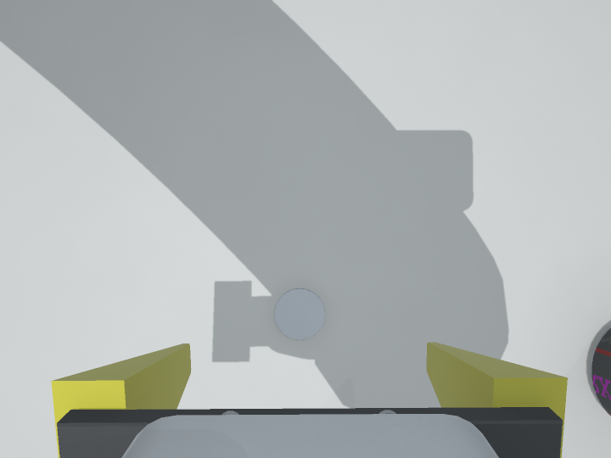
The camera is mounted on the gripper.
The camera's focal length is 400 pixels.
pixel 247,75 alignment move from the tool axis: 1.2 inches to the left, then 4.4 inches up
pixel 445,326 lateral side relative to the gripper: Right
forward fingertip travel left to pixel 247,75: 2.6 inches
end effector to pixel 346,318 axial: 1.8 inches
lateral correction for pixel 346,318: Right
